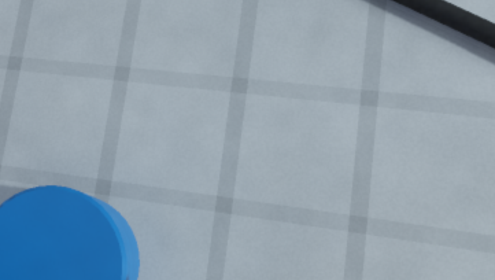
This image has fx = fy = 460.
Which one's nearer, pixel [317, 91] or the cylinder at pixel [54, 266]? the cylinder at pixel [54, 266]
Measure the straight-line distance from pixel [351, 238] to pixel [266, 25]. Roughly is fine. 3 in
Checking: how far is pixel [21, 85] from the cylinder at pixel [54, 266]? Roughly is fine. 3 in
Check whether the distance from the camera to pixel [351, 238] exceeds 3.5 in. yep
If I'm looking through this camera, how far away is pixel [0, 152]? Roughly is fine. 6 in
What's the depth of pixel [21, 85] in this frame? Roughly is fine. 6 in
